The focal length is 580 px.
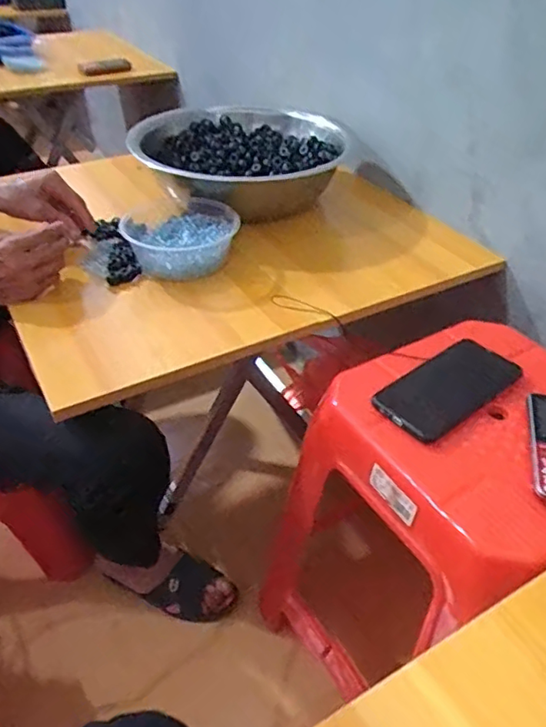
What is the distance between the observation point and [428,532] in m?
0.527

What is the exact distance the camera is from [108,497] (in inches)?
34.39

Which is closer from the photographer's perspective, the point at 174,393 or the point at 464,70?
the point at 464,70

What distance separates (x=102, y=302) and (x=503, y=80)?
0.570 m

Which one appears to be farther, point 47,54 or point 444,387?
point 47,54

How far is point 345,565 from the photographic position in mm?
1044

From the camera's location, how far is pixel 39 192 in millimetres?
792

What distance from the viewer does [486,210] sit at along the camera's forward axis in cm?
79.5

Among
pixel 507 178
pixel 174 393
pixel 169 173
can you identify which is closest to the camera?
pixel 507 178

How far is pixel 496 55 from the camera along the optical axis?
722 millimetres

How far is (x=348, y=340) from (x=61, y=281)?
53.8 cm

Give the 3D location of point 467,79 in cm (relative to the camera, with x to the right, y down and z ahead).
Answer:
(25.6, -37.3, 76.7)

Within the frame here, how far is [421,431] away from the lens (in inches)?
22.64

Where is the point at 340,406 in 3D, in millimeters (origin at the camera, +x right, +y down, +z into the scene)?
(71, 46, 615)

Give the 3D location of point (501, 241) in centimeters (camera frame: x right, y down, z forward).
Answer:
(30.8, -16.5, 79.0)

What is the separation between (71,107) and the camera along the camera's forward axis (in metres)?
1.608

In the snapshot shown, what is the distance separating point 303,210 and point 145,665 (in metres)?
0.735

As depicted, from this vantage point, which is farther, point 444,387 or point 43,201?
point 43,201

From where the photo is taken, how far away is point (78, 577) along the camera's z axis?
3.135 feet

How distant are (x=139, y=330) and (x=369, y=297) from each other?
0.993 feet

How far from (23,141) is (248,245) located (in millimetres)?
1577

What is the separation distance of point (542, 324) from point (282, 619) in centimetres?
58.3

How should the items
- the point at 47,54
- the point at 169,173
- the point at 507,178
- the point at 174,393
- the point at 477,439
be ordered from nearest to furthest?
the point at 477,439 < the point at 507,178 < the point at 169,173 < the point at 174,393 < the point at 47,54
